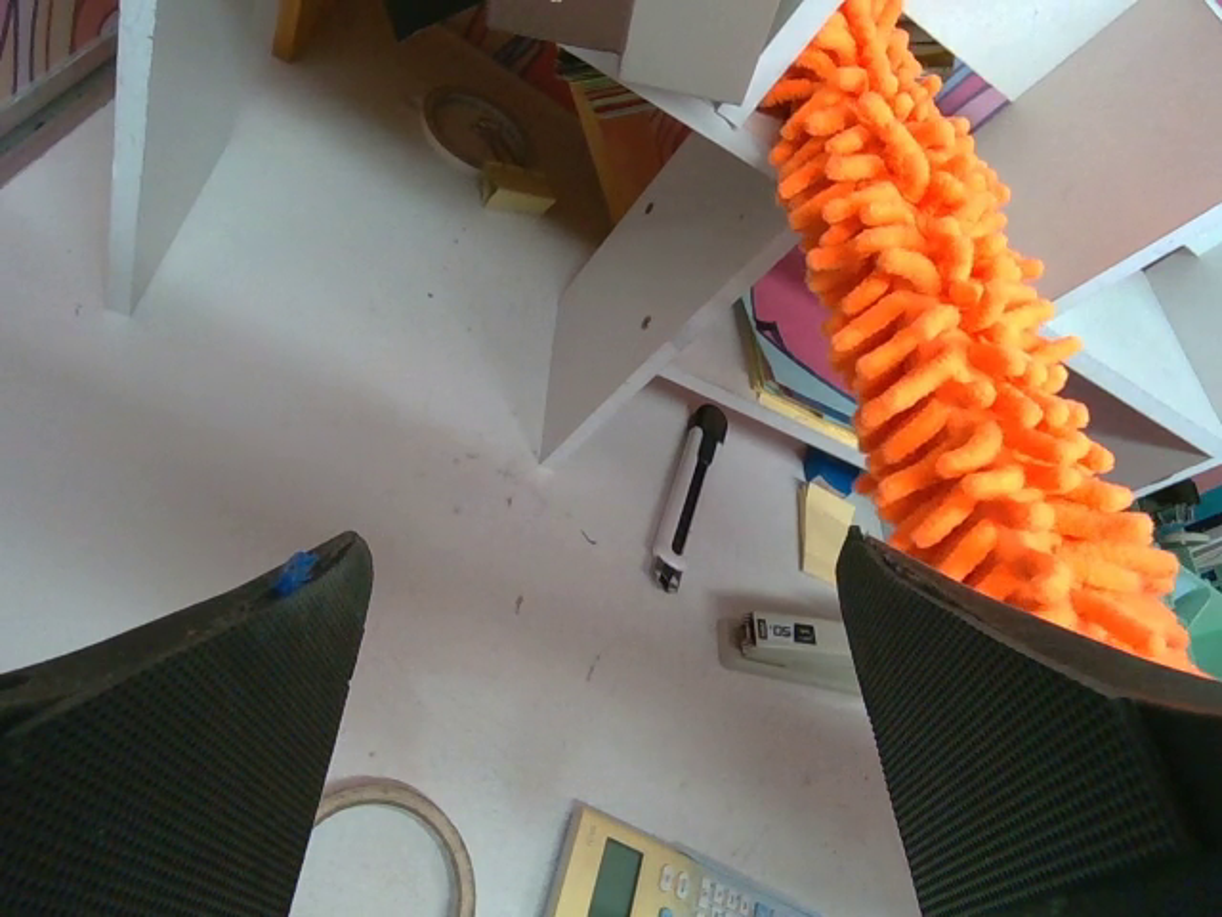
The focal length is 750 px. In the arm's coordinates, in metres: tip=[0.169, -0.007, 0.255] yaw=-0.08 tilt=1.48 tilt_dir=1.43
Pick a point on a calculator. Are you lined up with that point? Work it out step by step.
Calculator: pixel (617, 870)
Going straight down, the gripper lands at: (309, 769)
Gap right in the picture ≈ 0.150 m
Gap up in the picture ≈ -0.033 m
Picture right, in the arm's axes = (cos(yaw), sin(yaw)) = (cos(-0.08), sin(-0.08)) = (0.997, -0.080)
Picture up, in the arm's axes = (-sin(yaw), cos(yaw)) = (0.080, 0.997)
Move = gap right · picture right + gap up · picture up = 0.150 · (0.997, -0.080) + (-0.033) · (0.080, 0.997) = (0.147, -0.045) m
Target = tip + move = (0.169, -0.007) + (0.147, -0.045) = (0.316, -0.052) m
Length of the move = √(0.147² + (-0.045)²) = 0.154 m
Lined up (within 0.02 m)? 0.154 ≥ 0.02, so no
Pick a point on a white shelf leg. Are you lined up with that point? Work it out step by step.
White shelf leg: pixel (707, 230)
Going straight down, the gripper lands at: (309, 769)
Gap right in the picture ≈ 0.104 m
Gap up in the picture ≈ 0.237 m
Picture right, in the arm's axes = (cos(yaw), sin(yaw)) = (cos(-0.08), sin(-0.08)) = (0.997, -0.080)
Picture up, in the arm's axes = (-sin(yaw), cos(yaw)) = (0.080, 0.997)
Move = gap right · picture right + gap up · picture up = 0.104 · (0.997, -0.080) + 0.237 · (0.080, 0.997) = (0.123, 0.228) m
Target = tip + move = (0.169, -0.007) + (0.123, 0.228) = (0.292, 0.221) m
Length of the move = √(0.123² + 0.228²) = 0.259 m
Lined up (within 0.02 m)? 0.259 ≥ 0.02, so no
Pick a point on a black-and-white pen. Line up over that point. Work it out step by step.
Black-and-white pen: pixel (707, 425)
Going straight down, the gripper lands at: (309, 769)
Gap right in the picture ≈ 0.228 m
Gap up in the picture ≈ 0.261 m
Picture right, in the arm's axes = (cos(yaw), sin(yaw)) = (cos(-0.08), sin(-0.08)) = (0.997, -0.080)
Picture up, in the arm's axes = (-sin(yaw), cos(yaw)) = (0.080, 0.997)
Move = gap right · picture right + gap up · picture up = 0.228 · (0.997, -0.080) + 0.261 · (0.080, 0.997) = (0.248, 0.242) m
Target = tip + move = (0.169, -0.007) + (0.248, 0.242) = (0.417, 0.235) m
Length of the move = √(0.248² + 0.242²) = 0.347 m
Lined up before the move (within 0.02 m)? 0.347 ≥ 0.02, so no
